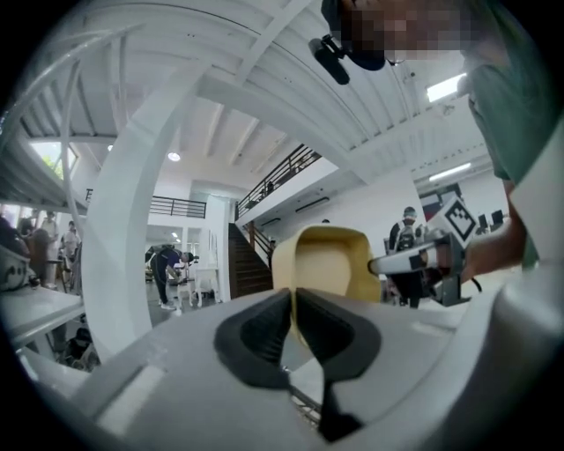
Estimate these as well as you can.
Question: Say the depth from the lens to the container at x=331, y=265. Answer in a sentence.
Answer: The camera's distance to the container at x=331, y=265 comes out to 19cm.

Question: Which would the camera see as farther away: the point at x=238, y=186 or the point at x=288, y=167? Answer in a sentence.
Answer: In terms of distance to the camera, between the point at x=238, y=186 and the point at x=288, y=167 the larger belongs to the point at x=238, y=186.

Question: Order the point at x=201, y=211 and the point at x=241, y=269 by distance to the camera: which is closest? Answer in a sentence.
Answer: In the depth comparison of the point at x=201, y=211 and the point at x=241, y=269, the closer one is the point at x=241, y=269.

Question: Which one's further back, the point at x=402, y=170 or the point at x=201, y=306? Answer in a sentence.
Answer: Comparing the point at x=402, y=170 with the point at x=201, y=306, the object at greater depth is the point at x=402, y=170.

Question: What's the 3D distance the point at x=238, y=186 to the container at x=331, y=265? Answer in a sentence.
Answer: The vector from the point at x=238, y=186 to the container at x=331, y=265 has a length of 783cm.

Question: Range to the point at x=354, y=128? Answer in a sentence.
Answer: The distance between the lens and the point at x=354, y=128 is 162cm.

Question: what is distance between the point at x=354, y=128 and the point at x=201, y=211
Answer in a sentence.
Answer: A string stretched from the point at x=354, y=128 to the point at x=201, y=211 would measure 682cm.

